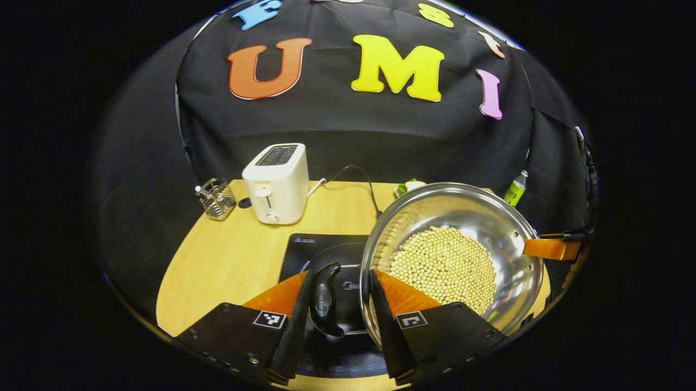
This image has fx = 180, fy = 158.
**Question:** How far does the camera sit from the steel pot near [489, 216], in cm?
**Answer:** Roughly 20.0 centimeters.

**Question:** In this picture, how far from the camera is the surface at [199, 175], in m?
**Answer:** Roughly 0.593 meters.

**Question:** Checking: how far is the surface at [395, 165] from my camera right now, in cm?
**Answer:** Roughly 69.6 centimeters.

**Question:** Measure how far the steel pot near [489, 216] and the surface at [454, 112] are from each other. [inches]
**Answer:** Roughly 24.2 inches.

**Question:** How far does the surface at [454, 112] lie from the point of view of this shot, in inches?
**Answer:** Roughly 21.5 inches.

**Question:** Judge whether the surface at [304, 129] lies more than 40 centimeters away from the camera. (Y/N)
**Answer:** Y.

